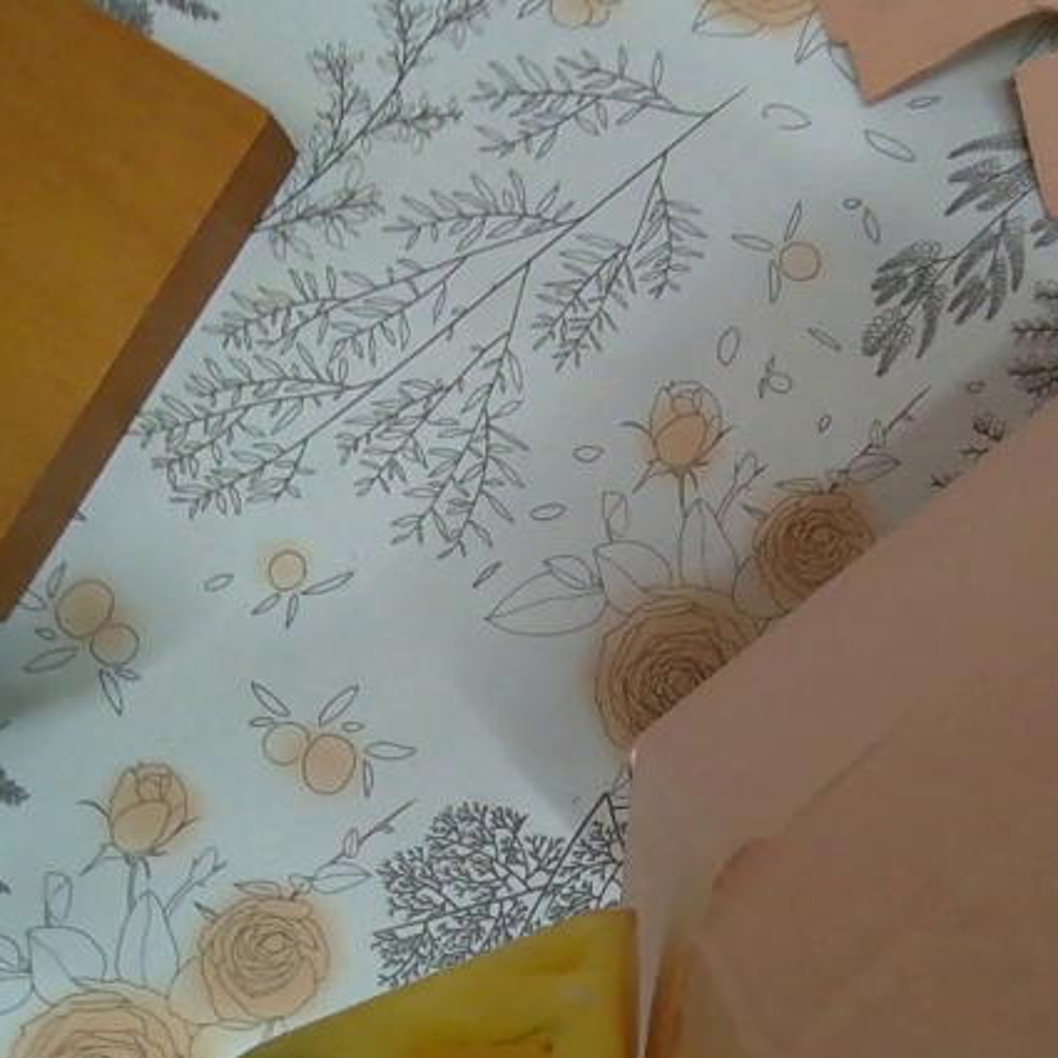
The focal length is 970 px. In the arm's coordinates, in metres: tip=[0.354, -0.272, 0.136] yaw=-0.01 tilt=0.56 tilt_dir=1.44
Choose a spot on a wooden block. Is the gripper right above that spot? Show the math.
Wooden block: at (6, 250)
Spot straight below the gripper: (635, 811)
Gap right in the image ~ -0.124 m
Gap up in the image ~ 0.115 m
Image right, in the arm's axes = (cos(yaw), sin(yaw)) = (cos(-0.01), sin(-0.01)) = (1.000, -0.010)
Image up, in the arm's axes = (-sin(yaw), cos(yaw)) = (0.010, 1.000)
Move = gap right * image right + gap up * image up = -0.124 * (1.000, -0.010) + 0.115 * (0.010, 1.000) = (-0.123, 0.116) m
Goal = tip + move = (0.354, -0.272) + (-0.123, 0.116) = (0.231, -0.156) m
Distance to move = sqrt((-0.123)**2 + 0.116**2) = 0.169 m
Lined up (within 0.02 m)? 0.169 >= 0.02, so no
